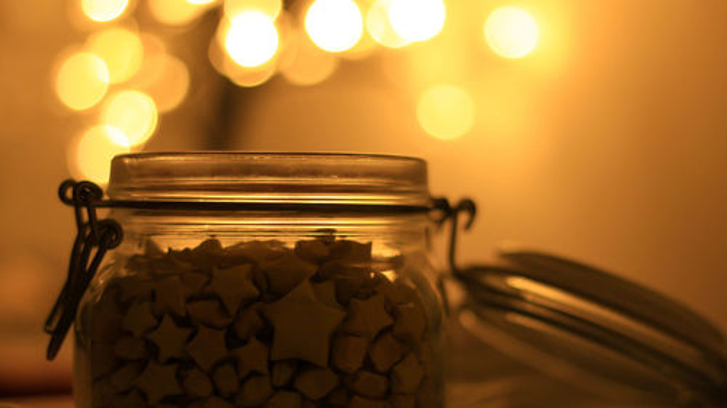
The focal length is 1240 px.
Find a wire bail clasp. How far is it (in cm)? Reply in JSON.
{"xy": [80, 256], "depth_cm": 36.8}
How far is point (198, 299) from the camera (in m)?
0.33
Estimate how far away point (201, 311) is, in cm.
33.1
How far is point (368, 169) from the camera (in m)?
0.36
